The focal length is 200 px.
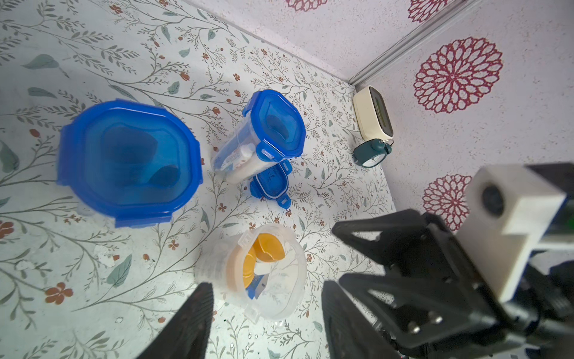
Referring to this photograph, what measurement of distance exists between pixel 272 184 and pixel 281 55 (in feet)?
1.16

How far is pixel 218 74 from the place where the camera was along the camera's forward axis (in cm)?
39.2

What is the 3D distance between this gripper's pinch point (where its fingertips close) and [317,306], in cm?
33.9

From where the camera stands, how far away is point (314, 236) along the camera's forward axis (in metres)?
0.42

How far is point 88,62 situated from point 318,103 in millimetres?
503

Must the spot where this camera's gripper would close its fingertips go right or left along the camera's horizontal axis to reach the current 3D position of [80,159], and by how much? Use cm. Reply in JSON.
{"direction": "left", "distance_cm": 12.0}

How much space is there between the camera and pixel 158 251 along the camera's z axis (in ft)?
0.83

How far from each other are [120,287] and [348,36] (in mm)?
796

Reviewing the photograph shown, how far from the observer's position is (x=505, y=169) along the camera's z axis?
12.6 centimetres

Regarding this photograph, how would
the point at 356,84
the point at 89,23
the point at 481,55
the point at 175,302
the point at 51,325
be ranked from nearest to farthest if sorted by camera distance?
the point at 51,325 → the point at 175,302 → the point at 89,23 → the point at 481,55 → the point at 356,84

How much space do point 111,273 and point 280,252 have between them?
0.618 feet

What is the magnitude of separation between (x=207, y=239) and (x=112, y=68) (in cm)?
26.3

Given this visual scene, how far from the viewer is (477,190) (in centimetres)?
13.4

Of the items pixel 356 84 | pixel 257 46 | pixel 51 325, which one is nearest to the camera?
pixel 51 325

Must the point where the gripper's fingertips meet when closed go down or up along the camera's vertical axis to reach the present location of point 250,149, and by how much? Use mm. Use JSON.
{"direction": "up", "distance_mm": 84}

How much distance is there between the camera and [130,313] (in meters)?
0.22

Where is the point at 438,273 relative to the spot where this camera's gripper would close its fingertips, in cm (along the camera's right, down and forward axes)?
(12.6, 1.8, 5.7)

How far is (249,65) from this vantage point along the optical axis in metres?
0.45

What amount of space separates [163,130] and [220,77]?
27.3 centimetres

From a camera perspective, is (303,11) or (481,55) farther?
(481,55)

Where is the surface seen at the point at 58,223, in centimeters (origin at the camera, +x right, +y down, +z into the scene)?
(-22.4, 4.5, 20.9)

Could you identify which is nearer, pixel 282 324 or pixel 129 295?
pixel 129 295

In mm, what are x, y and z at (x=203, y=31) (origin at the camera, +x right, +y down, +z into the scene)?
(-138, -274, 401)

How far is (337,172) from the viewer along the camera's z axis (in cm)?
54.2

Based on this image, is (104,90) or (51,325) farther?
(104,90)

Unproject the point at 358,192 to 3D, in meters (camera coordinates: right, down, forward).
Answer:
(0.245, 0.041, 0.575)

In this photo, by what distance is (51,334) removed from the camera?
0.19m
